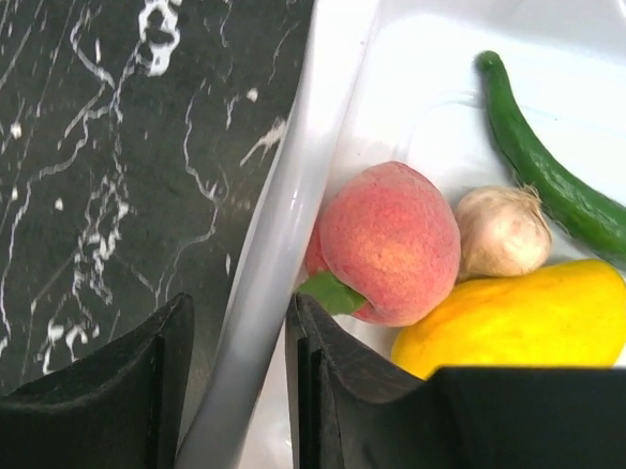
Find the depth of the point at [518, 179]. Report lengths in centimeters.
26.0 cm

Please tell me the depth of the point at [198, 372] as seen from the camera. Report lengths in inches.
10.1 in

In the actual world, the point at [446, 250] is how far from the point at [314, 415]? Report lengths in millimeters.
126 mm

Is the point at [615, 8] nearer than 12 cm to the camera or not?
no

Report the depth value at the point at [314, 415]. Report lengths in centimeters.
8.9 cm

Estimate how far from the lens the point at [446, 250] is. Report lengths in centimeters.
19.9 cm

